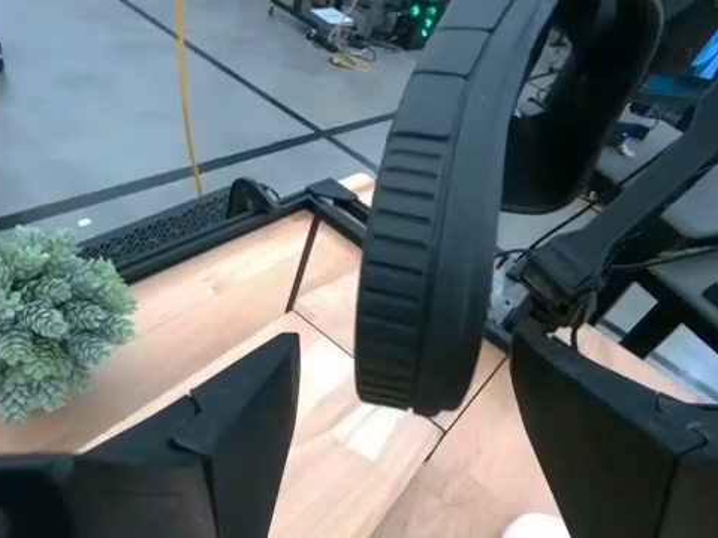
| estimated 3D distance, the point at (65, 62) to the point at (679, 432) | 315.3 cm |
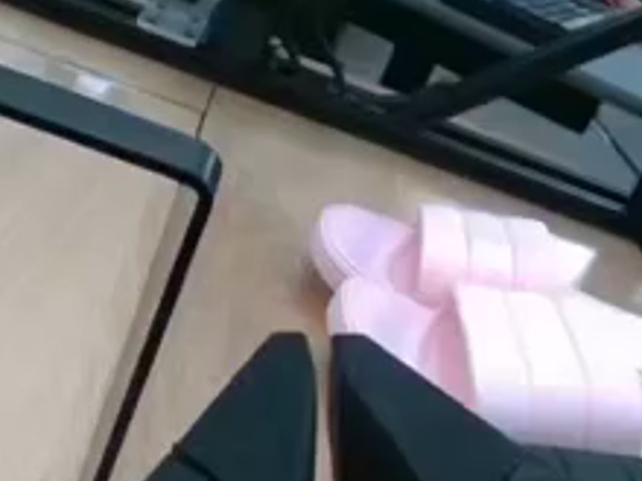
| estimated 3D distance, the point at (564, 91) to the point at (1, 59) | 62.7 cm |
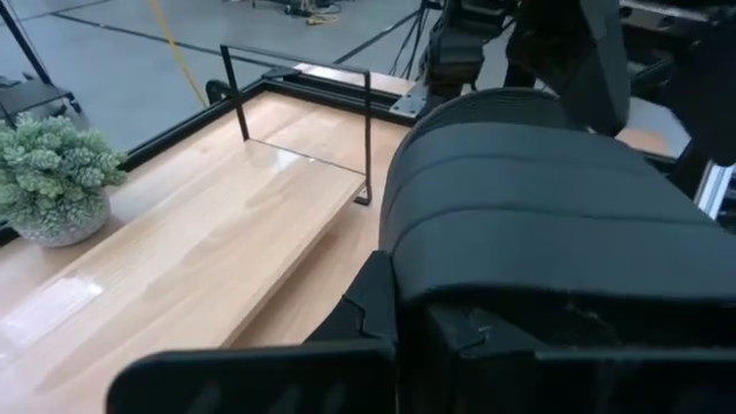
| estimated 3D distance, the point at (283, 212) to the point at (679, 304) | 38.4 cm |
